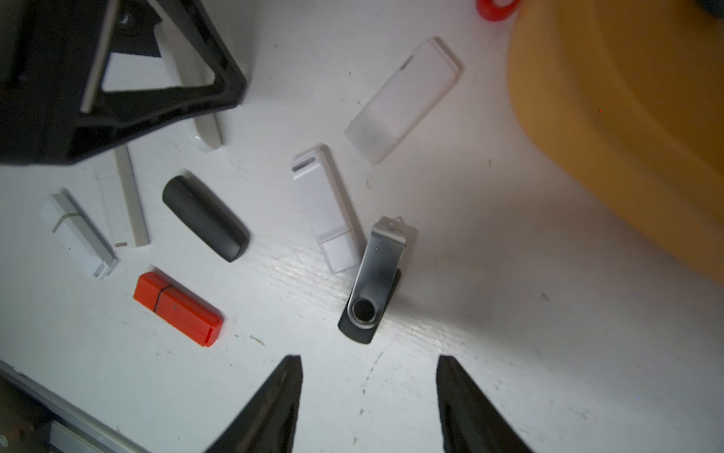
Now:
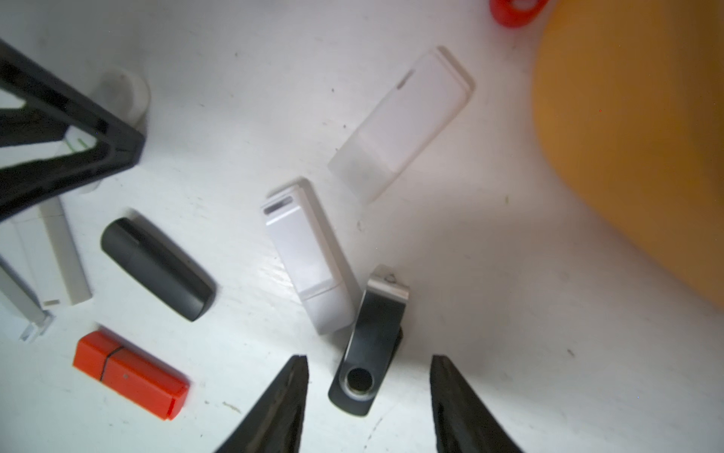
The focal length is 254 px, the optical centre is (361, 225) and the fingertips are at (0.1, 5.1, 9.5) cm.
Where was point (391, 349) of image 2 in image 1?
[391, 285]
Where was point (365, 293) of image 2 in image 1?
[370, 240]
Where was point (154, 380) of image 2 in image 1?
[196, 312]
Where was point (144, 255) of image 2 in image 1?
[196, 205]
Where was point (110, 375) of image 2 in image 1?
[162, 306]
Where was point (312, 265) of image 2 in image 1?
[328, 214]
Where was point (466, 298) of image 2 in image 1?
[455, 246]
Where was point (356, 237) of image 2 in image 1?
[365, 194]
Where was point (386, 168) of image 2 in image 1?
[390, 134]
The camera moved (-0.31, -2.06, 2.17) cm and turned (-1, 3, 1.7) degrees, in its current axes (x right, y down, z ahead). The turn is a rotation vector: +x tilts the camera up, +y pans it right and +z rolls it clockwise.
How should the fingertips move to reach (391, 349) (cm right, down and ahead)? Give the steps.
In image 1: (391, 285)
Lens distortion: small
Without the rotation = (391, 285) rotated by (1, -3, -1.7) degrees = (379, 279)
Disparity in y = 279 - 349 = -70 px
Pixels from centre = 279 - 225 = 54 px
Depth = (focal length · move down - pixels from centre · move ahead) / disparity = (254 · (-2.06) - 54 · 2.17) / (-70) = (-523.24 - 117.18) / (-70) = -640.42 / (-70) = 9.1 cm
Right of the camera ≈ 1.1 cm
Down from the camera ≈ 4.1 cm
Offset = (right, down, depth) - fingertips = (1.1, 4.1, 9.1) - (0.1, 5.1, 9.5) = (1.0, -1.0, -0.4) cm
Between the fingers? maybe
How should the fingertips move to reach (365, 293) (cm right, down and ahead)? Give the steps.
In image 1: (370, 240)
Lens distortion: small
Without the rotation = (370, 240) rotated by (1, -3, -1.7) degrees = (357, 235)
Disparity in y = 235 - 293 = -58 px
Pixels from centre = 235 - 225 = 10 px
Depth = (focal length · move down - pixels from centre · move ahead) / disparity = (254 · (-2.06) - 10 · 2.17) / (-58) = (-523.24 - 21.7) / (-58) = -544.94 / (-58) = 9.4 cm
Right of the camera ≈ 0.2 cm
Down from the camera ≈ 2.3 cm
Offset = (right, down, depth) - fingertips = (0.2, 2.3, 9.4) - (0.1, 5.1, 9.5) = (0.1, -2.8, -0.1) cm
Between the fingers? no
